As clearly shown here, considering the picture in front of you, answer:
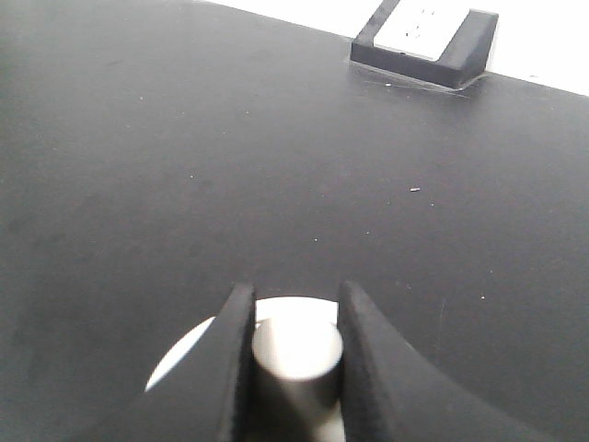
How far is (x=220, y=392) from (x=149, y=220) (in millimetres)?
251

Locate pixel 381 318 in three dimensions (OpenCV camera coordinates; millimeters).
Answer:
(19, 24, 98)

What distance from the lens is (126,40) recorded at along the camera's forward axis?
631 mm

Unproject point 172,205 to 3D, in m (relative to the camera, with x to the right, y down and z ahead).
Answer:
(-0.084, 0.000, 0.323)

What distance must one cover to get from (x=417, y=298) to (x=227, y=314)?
18.1 cm

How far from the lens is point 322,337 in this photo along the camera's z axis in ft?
0.349

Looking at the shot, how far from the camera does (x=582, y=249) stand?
0.297m

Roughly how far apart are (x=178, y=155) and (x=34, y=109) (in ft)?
0.570

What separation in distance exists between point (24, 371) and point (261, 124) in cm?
28.5

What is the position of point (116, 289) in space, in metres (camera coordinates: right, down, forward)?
(-0.098, 0.047, 0.256)

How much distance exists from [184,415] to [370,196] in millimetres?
287

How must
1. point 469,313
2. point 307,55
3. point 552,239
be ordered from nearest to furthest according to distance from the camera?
point 469,313, point 552,239, point 307,55

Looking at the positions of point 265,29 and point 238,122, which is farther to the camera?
point 265,29

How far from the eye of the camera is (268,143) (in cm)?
40.3

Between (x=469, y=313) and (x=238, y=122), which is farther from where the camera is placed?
(x=238, y=122)

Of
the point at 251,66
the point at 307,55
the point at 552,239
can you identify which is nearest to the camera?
the point at 552,239

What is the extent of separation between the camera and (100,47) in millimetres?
601

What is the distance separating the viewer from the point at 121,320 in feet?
0.782

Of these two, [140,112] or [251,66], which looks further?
[251,66]

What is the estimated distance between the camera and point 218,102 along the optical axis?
47.2 cm

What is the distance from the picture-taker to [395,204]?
332 mm

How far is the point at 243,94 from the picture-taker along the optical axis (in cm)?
49.2
